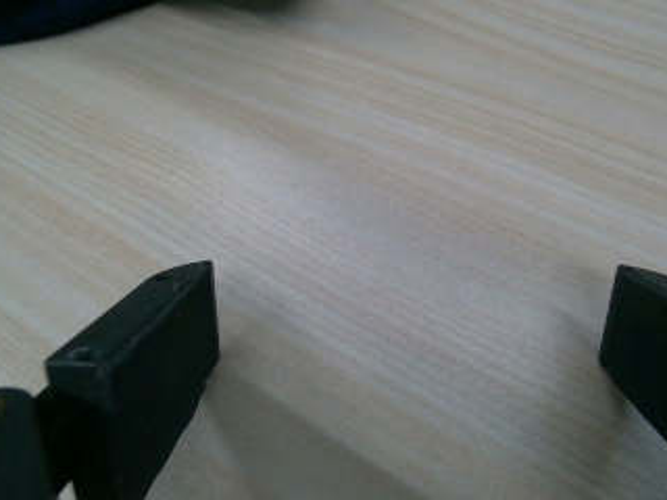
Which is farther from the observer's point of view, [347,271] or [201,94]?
[201,94]

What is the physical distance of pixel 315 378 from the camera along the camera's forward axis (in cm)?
10.2

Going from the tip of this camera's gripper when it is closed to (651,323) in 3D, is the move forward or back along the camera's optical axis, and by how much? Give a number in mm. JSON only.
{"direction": "back", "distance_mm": 40}

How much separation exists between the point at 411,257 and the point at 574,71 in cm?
8.6

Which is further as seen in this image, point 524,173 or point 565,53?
point 565,53

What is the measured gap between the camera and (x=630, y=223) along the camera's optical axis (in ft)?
0.372

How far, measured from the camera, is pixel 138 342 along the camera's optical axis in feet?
0.197

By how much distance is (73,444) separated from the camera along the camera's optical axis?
56mm

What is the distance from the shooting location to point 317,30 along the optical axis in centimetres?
15.5

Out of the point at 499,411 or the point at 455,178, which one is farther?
the point at 455,178

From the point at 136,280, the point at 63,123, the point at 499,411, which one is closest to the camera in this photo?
the point at 499,411

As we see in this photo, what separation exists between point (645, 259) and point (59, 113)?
0.564 feet

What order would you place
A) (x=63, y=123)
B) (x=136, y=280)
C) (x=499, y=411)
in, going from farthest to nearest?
(x=63, y=123)
(x=136, y=280)
(x=499, y=411)

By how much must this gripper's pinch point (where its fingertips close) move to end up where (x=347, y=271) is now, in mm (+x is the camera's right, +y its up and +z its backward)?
(-13, 1, -1)

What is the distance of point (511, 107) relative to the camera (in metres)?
0.134

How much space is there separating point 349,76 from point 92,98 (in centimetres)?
8.0

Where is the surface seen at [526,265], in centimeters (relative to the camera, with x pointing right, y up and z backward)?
(4.8, -0.4, -11.0)

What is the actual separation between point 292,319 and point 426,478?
45 millimetres

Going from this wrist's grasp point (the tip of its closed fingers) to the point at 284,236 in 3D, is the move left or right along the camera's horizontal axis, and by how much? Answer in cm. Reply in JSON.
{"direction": "left", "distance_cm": 2.9}

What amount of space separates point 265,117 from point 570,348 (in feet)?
0.342

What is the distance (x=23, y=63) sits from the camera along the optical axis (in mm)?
156

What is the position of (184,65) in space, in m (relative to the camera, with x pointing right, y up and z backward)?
(-0.048, 0.060, -0.151)

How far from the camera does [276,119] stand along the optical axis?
13.7 cm

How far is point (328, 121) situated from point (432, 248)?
5.1 centimetres

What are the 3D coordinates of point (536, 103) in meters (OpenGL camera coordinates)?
(0.062, 0.045, -0.134)

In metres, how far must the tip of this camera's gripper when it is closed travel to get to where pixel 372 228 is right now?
0.015

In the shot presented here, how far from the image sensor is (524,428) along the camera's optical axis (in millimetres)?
93
